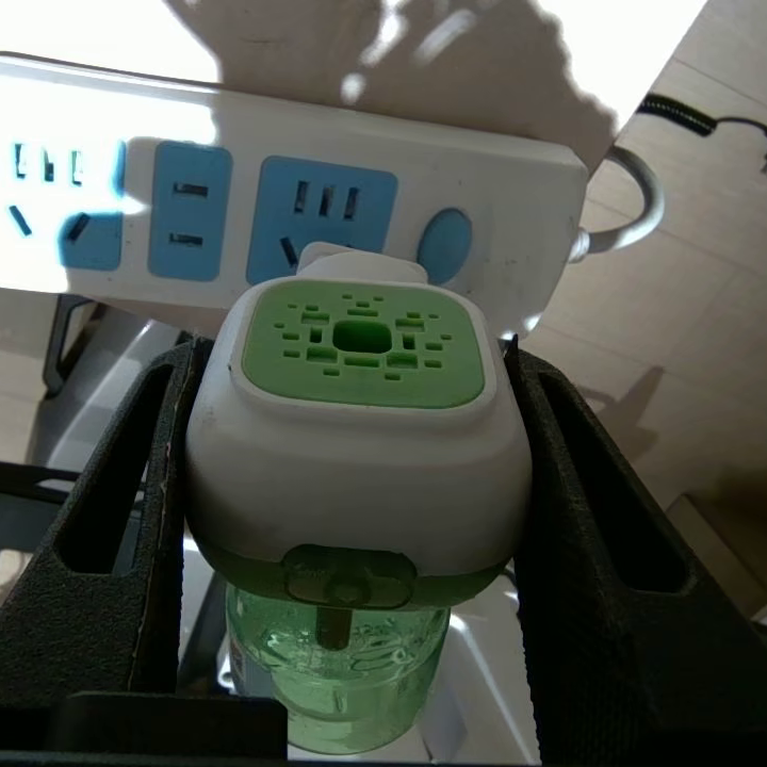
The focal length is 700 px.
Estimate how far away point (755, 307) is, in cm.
108.8
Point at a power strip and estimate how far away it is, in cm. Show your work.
Location: (104, 184)
Opposite edges: (222, 308), (252, 96)
Size in pixels = sqrt((252 - 222)^2 + (308 - 96)^2) = 214 px
Physical size ≈ 5.9 cm
Distance from the camera = focal length * physical size / size in pixels = 700 * 5.9 / 214 = 19.3 cm
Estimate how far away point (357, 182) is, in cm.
18.8
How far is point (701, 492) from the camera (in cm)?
129.5
